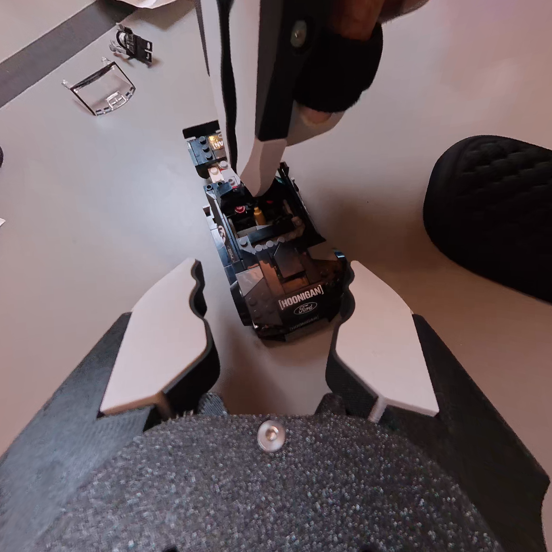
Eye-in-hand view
**Need depth of the point at (118,99) from the camera.**
21.7 centimeters

**distance camera the point at (524,428)**
14.7 centimeters

**Need depth of the point at (501,19) from the camera.**
27.6 centimeters

**Which is farther from the spot the photo was taken from, the point at (13,429) or the point at (419,378)?**
the point at (13,429)

